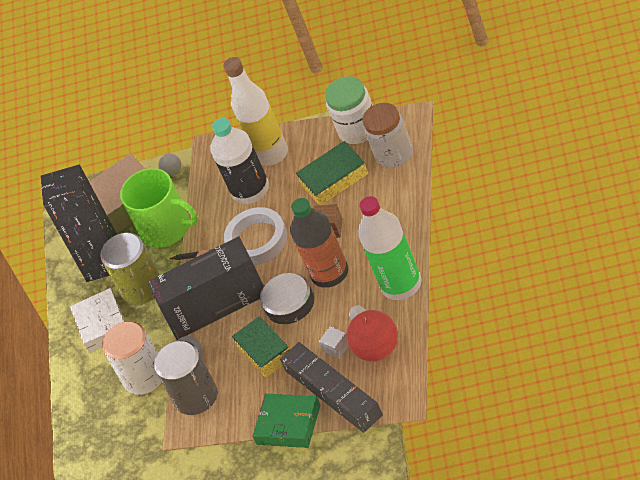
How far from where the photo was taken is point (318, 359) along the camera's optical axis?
403.0 centimetres

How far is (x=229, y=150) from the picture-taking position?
423.1cm

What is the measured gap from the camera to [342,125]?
4302 millimetres

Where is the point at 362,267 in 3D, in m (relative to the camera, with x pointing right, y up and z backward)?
(0.070, -0.045, -4.171)

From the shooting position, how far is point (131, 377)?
13.425 feet

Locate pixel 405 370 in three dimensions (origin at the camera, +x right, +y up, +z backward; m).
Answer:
(0.135, -0.206, -4.018)

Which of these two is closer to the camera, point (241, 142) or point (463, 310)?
point (241, 142)

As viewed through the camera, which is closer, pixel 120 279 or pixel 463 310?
pixel 120 279

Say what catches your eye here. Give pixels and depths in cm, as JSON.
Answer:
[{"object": "bottle", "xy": [238, 163], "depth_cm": 424.6}]

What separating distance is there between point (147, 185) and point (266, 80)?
1.454m

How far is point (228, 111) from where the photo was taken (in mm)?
5715

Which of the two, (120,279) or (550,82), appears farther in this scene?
(550,82)

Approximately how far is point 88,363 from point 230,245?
12.30 inches

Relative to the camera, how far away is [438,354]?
5137 millimetres

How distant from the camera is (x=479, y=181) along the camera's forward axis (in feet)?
17.683

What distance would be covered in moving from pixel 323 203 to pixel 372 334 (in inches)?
14.28

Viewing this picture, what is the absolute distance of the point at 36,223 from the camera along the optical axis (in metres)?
5.661

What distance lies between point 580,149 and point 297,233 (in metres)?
1.433
